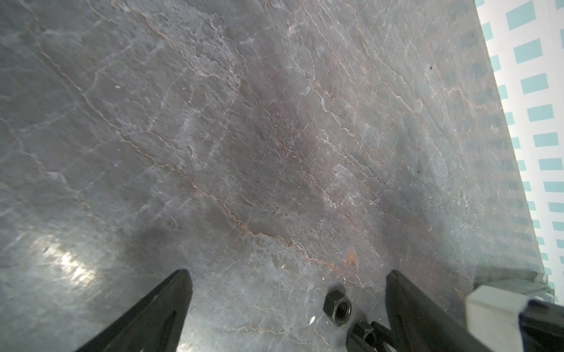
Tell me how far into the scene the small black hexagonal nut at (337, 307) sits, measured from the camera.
6.6 in
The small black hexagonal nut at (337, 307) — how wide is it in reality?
0.8 in
